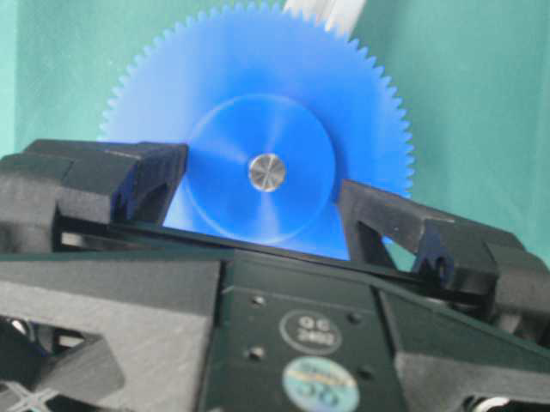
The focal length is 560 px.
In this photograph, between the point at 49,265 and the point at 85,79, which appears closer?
the point at 49,265

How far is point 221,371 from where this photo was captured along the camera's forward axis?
75 millimetres

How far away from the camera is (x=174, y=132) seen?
0.174 metres

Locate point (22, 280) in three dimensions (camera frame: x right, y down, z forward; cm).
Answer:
(-4.0, 1.1, 8.9)

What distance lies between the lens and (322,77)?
0.174 metres

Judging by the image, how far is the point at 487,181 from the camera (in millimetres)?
250

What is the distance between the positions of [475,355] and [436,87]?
0.175 m

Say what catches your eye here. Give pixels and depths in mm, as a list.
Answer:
- blue toothed gear (259, 77): 173 mm
- silvery round shaft (265, 171): 175 mm

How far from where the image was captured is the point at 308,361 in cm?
7.9

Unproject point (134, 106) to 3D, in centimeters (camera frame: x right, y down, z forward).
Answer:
(-4.2, -3.4, 17.3)

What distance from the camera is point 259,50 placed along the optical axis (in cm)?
17.2

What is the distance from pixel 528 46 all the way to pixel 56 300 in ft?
0.743

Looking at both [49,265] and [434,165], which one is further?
[434,165]

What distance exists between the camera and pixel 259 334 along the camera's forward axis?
0.270 feet

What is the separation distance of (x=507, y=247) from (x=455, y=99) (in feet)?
0.434

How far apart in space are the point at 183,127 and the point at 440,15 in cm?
13.0

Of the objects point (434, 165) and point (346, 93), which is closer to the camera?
point (346, 93)

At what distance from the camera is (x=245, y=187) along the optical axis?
17.6 centimetres
